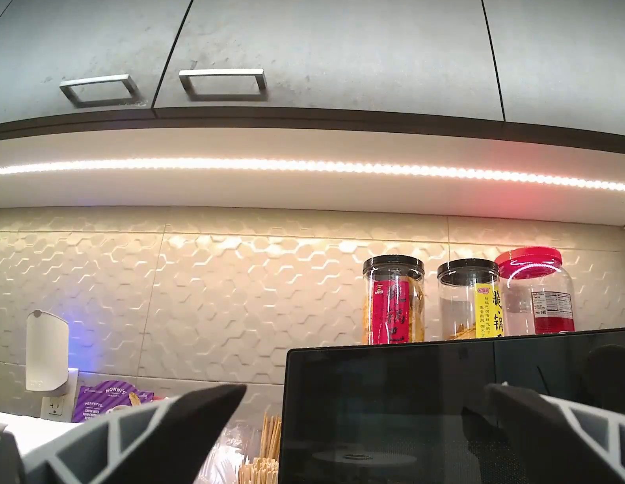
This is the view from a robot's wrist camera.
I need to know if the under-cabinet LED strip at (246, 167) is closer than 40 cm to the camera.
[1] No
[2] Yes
[1] No
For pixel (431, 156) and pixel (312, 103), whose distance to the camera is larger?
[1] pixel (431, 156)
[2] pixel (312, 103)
[1] pixel (431, 156)
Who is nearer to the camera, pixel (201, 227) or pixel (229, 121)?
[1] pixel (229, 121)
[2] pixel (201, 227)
[1] pixel (229, 121)
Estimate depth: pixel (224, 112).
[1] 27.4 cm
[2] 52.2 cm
[2] 52.2 cm
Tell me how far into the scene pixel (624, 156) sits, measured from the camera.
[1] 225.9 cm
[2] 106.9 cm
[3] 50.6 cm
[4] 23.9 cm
[3] 50.6 cm
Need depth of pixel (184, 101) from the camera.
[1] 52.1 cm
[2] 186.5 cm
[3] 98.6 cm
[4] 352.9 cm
[1] 52.1 cm
